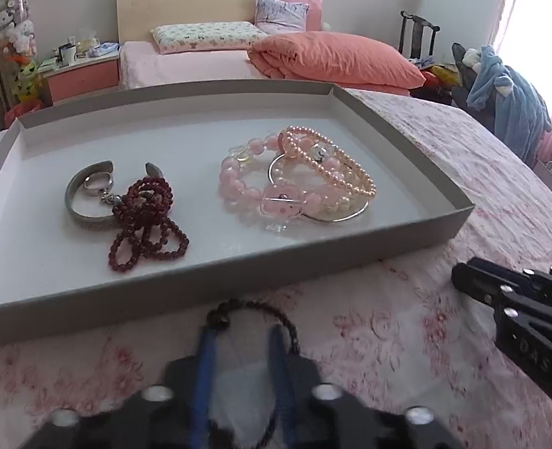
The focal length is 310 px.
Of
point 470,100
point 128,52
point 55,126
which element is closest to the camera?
point 55,126

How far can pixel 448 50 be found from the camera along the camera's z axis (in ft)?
6.799

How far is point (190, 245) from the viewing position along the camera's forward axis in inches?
6.31

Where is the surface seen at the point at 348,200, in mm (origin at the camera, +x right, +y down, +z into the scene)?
(48, -16, 199)

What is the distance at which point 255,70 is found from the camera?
131.6 cm

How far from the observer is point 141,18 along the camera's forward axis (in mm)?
1497

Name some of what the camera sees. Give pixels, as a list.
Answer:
- dark red bead string (145,224)
- dark beaded bracelet (249,316)
- silver bangle (81,208)

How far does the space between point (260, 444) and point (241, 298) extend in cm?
6.9

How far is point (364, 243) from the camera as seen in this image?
0.486 feet

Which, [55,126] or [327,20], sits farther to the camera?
[327,20]

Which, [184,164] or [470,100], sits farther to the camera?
[470,100]

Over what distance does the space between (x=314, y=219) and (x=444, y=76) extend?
2.310m

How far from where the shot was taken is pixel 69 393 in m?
0.093

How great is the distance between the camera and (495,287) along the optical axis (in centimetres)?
14.1

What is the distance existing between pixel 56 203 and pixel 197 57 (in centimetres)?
148.5

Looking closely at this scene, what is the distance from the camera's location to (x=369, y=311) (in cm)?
15.1

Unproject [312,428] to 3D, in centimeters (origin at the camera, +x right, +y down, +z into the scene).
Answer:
(1.1, 5.1, 6.4)

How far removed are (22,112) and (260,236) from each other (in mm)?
1943
